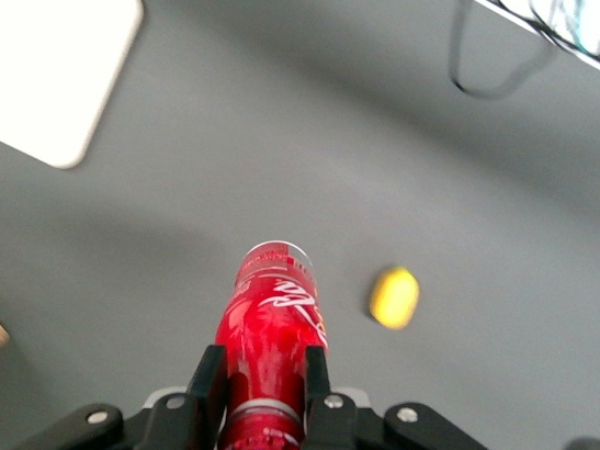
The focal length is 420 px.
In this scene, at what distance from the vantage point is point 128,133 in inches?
23.05

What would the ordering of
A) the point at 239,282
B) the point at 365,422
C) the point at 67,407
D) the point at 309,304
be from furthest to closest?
1. the point at 67,407
2. the point at 239,282
3. the point at 309,304
4. the point at 365,422

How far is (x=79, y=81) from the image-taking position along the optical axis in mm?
570

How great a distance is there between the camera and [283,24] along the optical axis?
58.0 centimetres

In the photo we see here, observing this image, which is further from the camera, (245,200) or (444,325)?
(444,325)

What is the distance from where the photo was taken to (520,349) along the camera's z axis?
2.227 ft

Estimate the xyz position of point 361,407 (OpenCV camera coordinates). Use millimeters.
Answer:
(16, 47, 109)

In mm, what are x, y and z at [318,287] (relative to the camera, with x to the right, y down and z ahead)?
(27, 93, 639)

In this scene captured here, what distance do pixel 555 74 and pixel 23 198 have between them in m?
0.79

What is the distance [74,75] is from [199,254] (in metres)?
0.30

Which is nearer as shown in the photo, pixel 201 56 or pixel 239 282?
pixel 239 282

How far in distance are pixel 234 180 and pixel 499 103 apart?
40.1 cm

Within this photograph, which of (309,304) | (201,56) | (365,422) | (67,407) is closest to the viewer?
(365,422)

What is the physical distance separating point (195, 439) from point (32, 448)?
1.45 inches

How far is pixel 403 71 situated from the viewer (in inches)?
23.70

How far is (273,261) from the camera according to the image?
0.761ft

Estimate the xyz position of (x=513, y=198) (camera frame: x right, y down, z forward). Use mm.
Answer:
(320, -40, 642)

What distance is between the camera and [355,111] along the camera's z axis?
60.5 cm

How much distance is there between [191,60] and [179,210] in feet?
0.69

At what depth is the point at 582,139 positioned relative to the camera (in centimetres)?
63.7

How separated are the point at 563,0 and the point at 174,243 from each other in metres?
0.65

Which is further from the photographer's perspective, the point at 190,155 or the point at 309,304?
the point at 190,155

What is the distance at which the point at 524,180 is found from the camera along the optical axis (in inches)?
25.15
